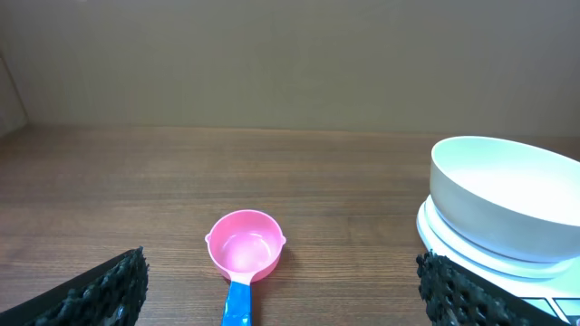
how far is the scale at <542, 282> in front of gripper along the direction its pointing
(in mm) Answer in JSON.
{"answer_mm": 124}
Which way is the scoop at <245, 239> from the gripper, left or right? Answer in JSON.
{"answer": "left"}
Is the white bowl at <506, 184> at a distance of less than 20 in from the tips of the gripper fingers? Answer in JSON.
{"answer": true}
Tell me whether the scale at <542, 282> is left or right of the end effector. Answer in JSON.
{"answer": "right"}
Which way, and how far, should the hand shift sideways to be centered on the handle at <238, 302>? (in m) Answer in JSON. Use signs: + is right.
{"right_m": -0.042}
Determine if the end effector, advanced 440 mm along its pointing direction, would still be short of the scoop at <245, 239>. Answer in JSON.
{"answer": false}
